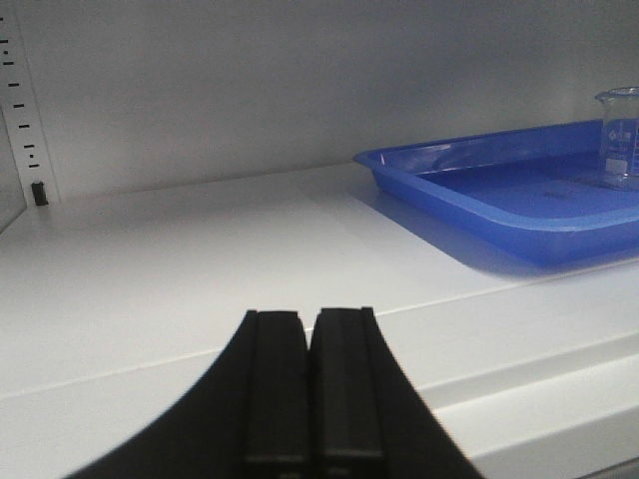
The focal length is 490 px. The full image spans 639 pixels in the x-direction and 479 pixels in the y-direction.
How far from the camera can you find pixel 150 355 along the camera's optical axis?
0.218m

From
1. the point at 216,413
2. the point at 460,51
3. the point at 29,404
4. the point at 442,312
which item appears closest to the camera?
the point at 216,413

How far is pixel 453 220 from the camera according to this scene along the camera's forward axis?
32.4 cm

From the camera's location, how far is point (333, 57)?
554 mm

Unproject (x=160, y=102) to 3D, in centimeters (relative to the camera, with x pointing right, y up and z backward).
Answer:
(-15.5, 12.1, -51.8)

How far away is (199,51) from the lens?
51.4 cm

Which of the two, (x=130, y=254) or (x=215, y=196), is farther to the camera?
(x=215, y=196)

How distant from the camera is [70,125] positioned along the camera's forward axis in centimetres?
50.1

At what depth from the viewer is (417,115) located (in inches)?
23.67

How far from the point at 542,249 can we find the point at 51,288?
0.926 feet

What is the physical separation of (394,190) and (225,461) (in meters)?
0.347

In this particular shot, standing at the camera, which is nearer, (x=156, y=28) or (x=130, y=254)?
(x=130, y=254)

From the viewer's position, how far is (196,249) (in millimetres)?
346

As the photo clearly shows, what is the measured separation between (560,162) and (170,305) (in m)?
0.404

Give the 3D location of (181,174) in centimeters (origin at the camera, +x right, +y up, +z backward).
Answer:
(-14.0, 4.8, -54.4)

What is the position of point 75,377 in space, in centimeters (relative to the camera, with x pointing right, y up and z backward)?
(-9.7, -6.7, -20.7)

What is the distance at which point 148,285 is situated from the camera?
292 millimetres

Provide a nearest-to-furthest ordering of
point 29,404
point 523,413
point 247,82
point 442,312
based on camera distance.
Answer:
point 523,413
point 29,404
point 442,312
point 247,82

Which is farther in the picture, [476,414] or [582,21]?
[582,21]

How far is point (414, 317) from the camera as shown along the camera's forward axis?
0.749 ft

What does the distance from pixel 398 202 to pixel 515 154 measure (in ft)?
0.580

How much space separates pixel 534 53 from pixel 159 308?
0.571 m

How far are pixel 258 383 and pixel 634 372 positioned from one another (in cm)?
16.4
